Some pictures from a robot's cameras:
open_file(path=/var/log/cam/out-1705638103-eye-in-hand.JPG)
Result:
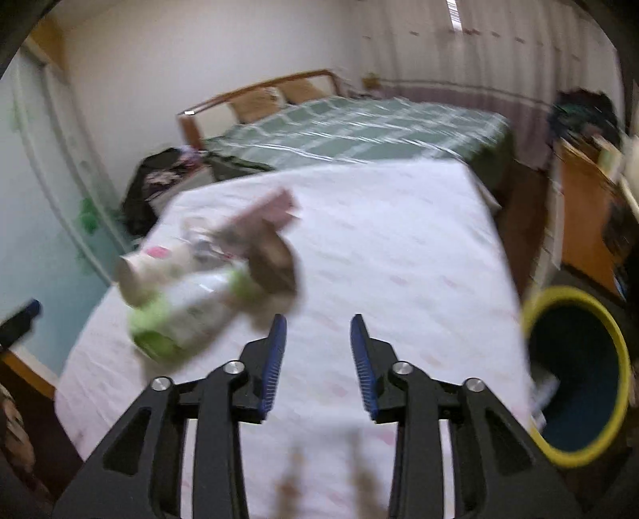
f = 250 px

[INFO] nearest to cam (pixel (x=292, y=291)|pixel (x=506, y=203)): pixel (x=292, y=291)
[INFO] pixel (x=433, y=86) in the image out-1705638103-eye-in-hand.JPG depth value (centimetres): 211
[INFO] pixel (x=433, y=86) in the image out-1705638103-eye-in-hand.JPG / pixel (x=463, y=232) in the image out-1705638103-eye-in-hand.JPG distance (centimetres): 300
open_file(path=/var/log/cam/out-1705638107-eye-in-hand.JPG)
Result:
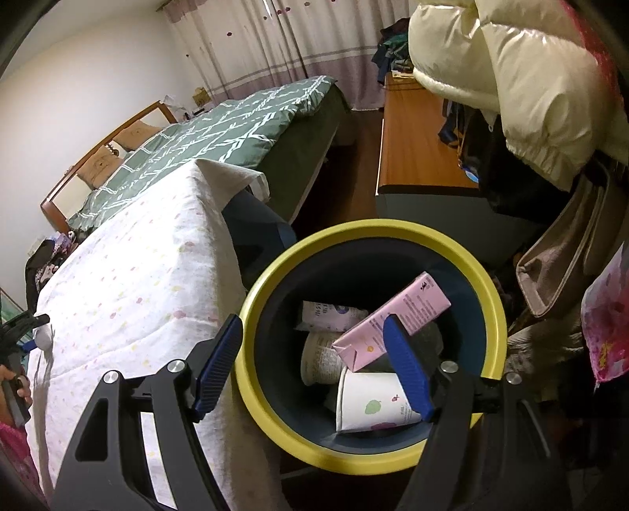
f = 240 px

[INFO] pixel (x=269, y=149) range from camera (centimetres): 86
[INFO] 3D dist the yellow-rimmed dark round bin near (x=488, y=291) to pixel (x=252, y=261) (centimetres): 49
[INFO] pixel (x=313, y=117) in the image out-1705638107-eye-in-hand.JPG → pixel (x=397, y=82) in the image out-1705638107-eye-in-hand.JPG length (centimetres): 56
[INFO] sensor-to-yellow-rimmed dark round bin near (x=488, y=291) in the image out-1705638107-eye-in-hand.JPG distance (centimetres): 16
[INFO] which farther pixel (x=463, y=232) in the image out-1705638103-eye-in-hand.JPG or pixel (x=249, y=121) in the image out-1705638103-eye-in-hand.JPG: pixel (x=249, y=121) in the image out-1705638103-eye-in-hand.JPG
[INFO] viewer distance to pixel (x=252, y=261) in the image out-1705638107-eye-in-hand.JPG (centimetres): 56
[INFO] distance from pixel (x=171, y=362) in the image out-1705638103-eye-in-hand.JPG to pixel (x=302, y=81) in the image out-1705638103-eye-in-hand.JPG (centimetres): 289
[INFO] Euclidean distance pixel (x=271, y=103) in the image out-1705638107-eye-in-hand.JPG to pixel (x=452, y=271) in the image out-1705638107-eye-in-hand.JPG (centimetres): 155
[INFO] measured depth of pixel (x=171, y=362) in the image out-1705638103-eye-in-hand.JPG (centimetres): 21
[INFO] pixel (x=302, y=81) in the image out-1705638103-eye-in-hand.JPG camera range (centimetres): 219
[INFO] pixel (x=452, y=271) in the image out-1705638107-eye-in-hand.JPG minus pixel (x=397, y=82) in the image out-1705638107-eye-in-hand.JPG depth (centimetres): -88
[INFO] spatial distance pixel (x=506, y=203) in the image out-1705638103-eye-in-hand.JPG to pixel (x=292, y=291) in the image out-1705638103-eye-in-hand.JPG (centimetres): 201
